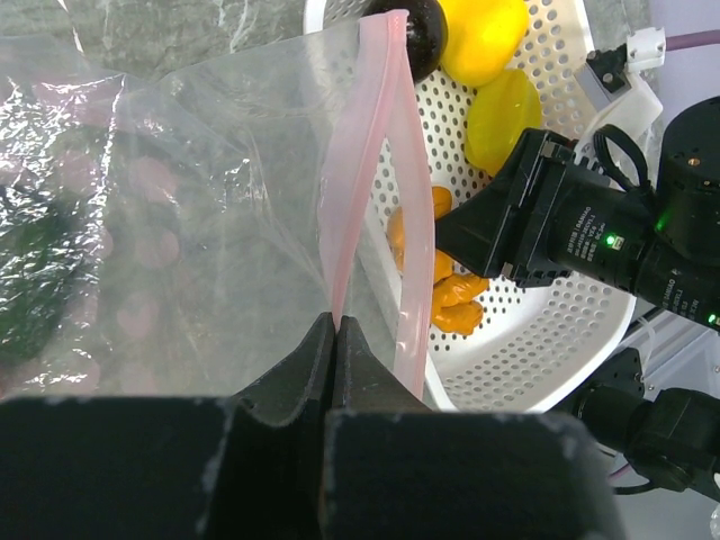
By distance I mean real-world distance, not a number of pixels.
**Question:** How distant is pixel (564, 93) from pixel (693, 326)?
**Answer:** ~0.435 meters

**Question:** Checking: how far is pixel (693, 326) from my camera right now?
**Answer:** ~0.603 meters

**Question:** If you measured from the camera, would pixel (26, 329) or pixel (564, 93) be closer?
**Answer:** pixel (26, 329)

